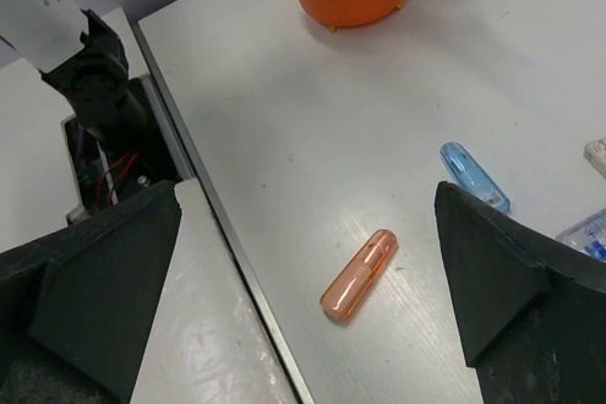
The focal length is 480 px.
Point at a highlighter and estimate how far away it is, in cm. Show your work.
Pixel: (344, 294)
Edge pixels: (329, 316), (389, 231)
Size in pixels = √((389 − 329)² + (316 − 231)²) = 104 px
Real size ≈ 8.5 cm
Distance from the camera = focal length × real size / size in pixels = 480 × 8.5 / 104 = 39.2 cm
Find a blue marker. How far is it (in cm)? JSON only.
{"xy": [467, 172], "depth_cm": 42.0}
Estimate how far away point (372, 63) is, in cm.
55.0
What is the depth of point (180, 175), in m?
0.514
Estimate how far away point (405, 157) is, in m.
0.461
